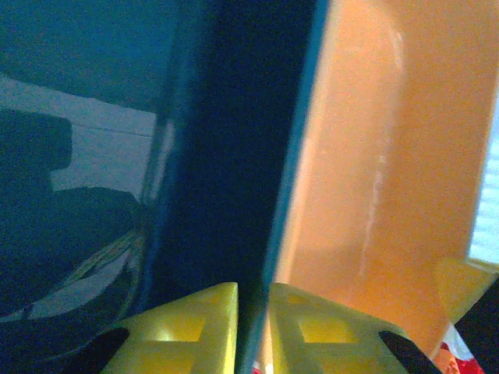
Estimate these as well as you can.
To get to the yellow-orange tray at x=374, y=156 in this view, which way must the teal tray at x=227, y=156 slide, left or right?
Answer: right
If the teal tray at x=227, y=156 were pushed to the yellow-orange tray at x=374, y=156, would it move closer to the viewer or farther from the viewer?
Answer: farther
